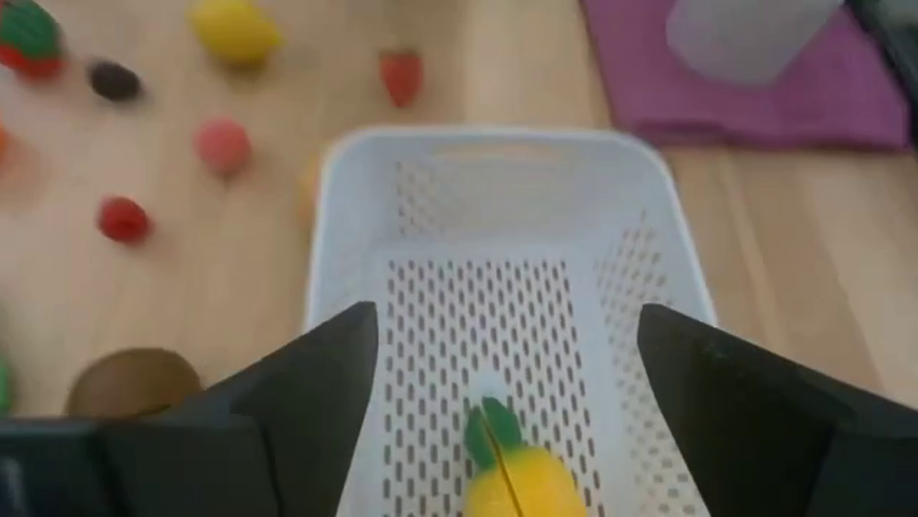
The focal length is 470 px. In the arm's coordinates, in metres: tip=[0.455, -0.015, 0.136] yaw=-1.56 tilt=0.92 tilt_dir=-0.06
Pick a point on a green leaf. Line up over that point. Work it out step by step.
Green leaf: at (502, 425)
Spot straight below the gripper: (453, 444)
Gap right in the image ≈ 0.021 m
Gap up in the image ≈ 0.005 m
Image right, in the arm's axes = (cos(yaw), sin(yaw)) = (cos(-1.56), sin(-1.56)) = (0.011, -1.000)
Image up, in the arm's axes = (-sin(yaw), cos(yaw)) = (1.000, 0.011)
Move = gap right × image right + gap up × image up = 0.021 × (0.011, -1.000) + 0.005 × (1.000, 0.011) = (0.005, -0.021) m
Goal = tip + move = (0.455, -0.015) + (0.005, -0.021) = (0.460, -0.036) m
Length of the move = √(0.005² + (-0.021)²) = 0.022 m
Lined up before the move (within 0.02 m)? 0.022 ≥ 0.02, so no
